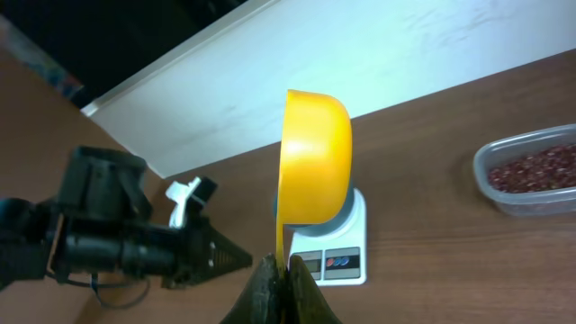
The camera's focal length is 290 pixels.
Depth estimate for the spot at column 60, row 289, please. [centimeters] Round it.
That's 85cm.
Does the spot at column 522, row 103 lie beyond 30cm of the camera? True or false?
true
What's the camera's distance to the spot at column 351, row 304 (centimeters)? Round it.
About 48cm from the camera.
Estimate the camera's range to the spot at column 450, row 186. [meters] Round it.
Around 0.53m.
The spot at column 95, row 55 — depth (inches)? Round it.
Estimated at 39in.
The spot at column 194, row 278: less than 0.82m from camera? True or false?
true
